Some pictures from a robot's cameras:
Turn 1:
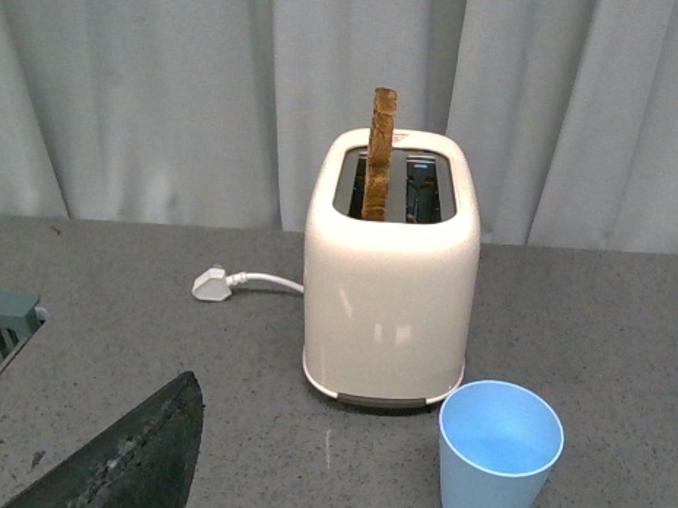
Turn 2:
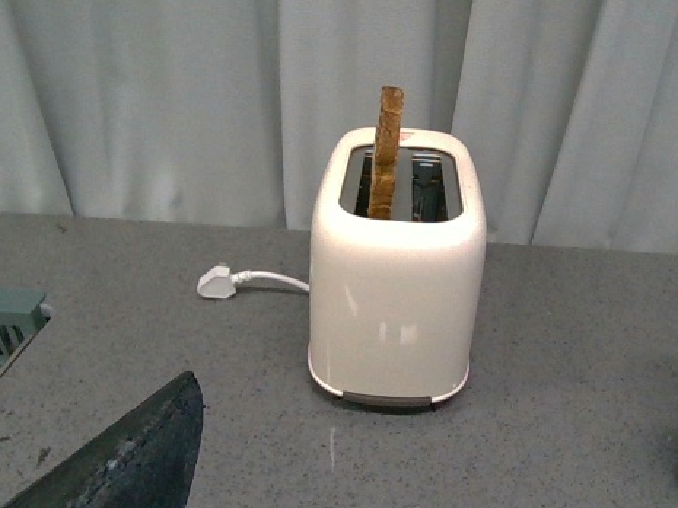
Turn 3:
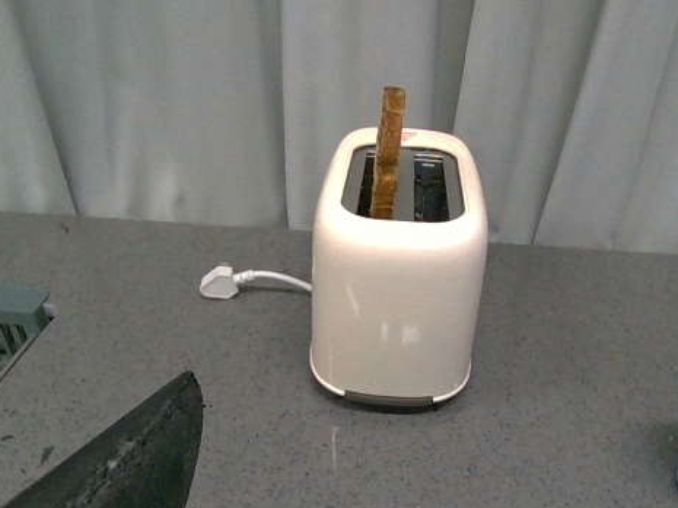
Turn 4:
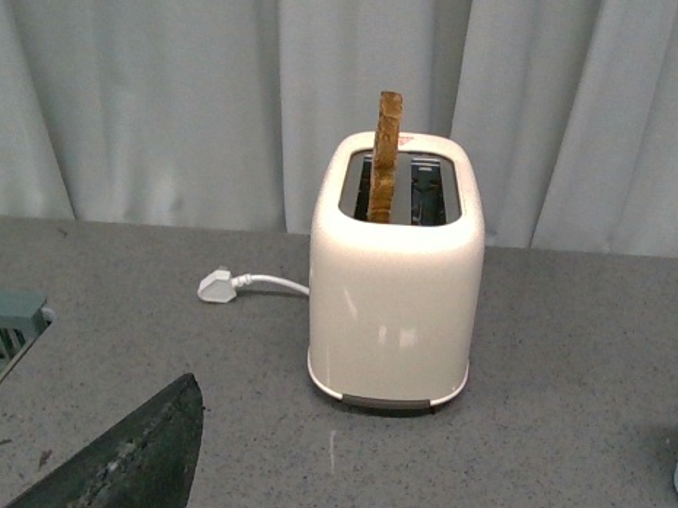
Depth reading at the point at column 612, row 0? approx. 549 mm
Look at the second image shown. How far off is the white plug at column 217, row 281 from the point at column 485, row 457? approx. 318 mm
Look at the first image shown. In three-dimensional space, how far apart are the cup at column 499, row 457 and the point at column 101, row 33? approx. 585 mm
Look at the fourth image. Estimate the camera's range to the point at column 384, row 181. approx. 403 mm
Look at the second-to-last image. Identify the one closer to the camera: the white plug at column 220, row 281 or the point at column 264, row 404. the point at column 264, row 404
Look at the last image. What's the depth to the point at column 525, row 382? approx. 500 mm
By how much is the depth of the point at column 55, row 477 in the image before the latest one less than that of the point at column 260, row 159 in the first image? 629 mm
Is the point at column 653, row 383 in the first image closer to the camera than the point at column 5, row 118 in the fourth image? yes
